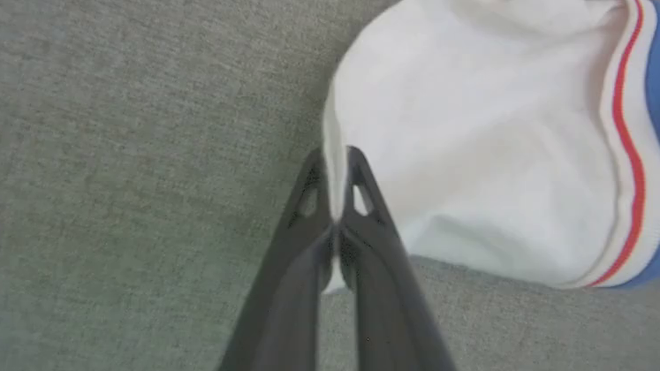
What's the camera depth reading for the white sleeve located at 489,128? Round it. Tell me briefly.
14 cm from the camera.

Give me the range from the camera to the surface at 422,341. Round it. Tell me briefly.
Around 6 cm.

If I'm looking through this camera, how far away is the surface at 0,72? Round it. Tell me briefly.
About 10 cm from the camera.

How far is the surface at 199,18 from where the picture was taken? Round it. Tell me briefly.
Roughly 11 cm from the viewpoint.

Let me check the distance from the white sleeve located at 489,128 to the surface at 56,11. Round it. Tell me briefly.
About 13 cm.

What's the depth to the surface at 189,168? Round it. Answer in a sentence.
It's 11 cm away.

